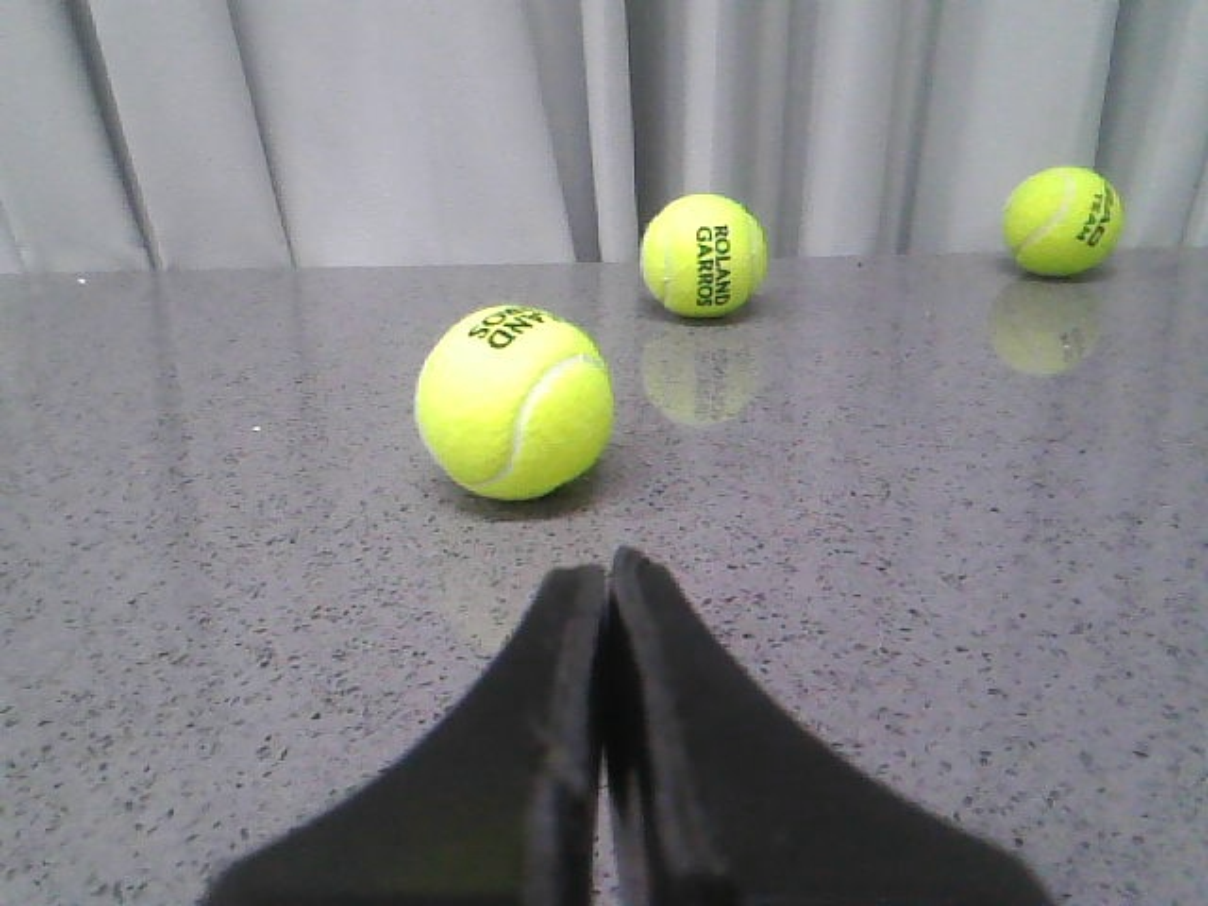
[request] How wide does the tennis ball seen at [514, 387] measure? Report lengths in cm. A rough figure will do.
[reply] Roughly 7 centimeters
